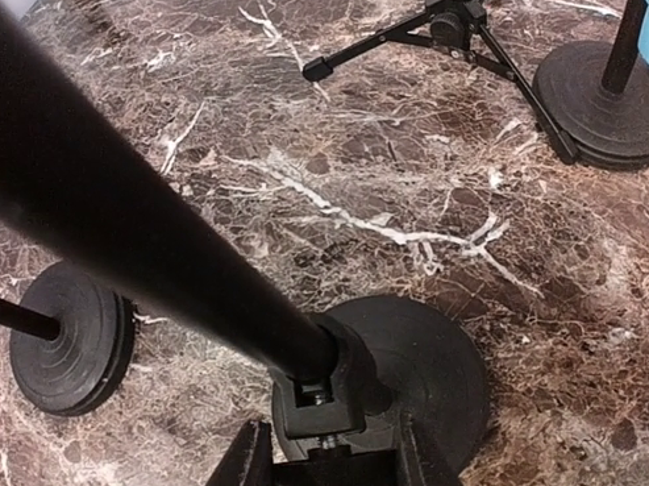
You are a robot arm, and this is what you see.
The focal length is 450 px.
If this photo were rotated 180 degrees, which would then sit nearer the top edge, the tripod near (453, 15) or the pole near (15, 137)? the pole
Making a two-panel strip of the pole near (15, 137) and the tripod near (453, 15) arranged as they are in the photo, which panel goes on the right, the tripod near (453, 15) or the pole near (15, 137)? the tripod
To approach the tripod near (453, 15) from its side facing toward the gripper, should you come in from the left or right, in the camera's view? left
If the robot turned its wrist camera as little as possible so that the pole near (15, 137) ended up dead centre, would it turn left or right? left
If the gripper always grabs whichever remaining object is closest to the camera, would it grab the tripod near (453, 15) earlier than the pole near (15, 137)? no
